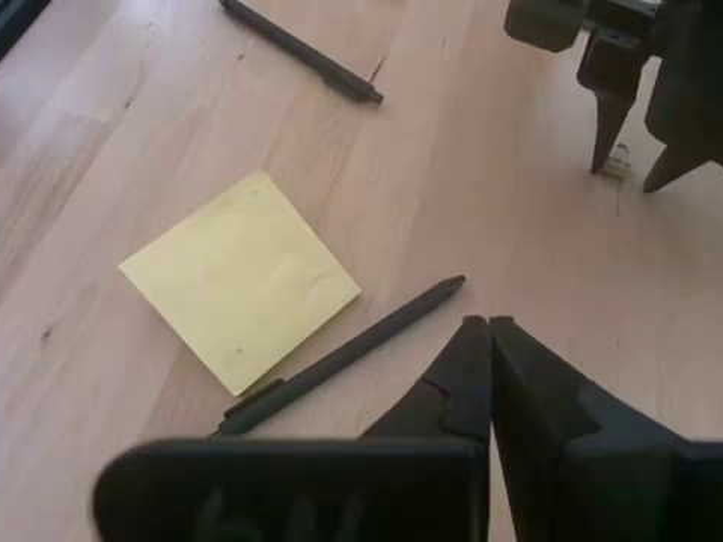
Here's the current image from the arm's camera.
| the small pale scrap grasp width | 3.0in |
